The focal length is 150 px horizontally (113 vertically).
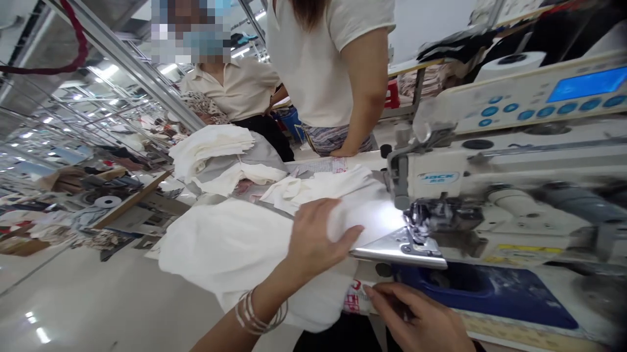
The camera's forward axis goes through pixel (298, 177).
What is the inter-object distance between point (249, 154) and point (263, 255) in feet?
1.317

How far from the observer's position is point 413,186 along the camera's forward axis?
0.169 m

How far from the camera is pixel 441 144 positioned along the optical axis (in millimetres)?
157

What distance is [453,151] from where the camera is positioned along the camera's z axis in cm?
14.1

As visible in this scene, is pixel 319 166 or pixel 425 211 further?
pixel 319 166

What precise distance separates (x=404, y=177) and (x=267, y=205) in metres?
0.422

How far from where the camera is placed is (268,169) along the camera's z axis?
52.3 cm

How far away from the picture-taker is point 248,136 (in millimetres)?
555

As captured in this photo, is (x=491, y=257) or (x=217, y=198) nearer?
(x=491, y=257)

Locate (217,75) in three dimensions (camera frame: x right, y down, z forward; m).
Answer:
(-0.387, -0.648, 0.740)

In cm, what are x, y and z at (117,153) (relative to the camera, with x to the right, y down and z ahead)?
(-112.1, -19.5, 95.6)

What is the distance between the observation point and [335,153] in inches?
23.31

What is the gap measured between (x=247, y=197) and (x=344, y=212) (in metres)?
0.403

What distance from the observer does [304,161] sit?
24.55 inches

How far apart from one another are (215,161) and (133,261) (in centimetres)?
205.9

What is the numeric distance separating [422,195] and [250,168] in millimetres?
450

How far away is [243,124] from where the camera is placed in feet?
3.057

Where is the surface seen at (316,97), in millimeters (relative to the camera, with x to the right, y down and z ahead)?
(61, -331, 483)

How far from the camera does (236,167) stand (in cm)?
49.5

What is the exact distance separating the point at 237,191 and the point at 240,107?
618 millimetres

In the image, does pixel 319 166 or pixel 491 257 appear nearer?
pixel 491 257
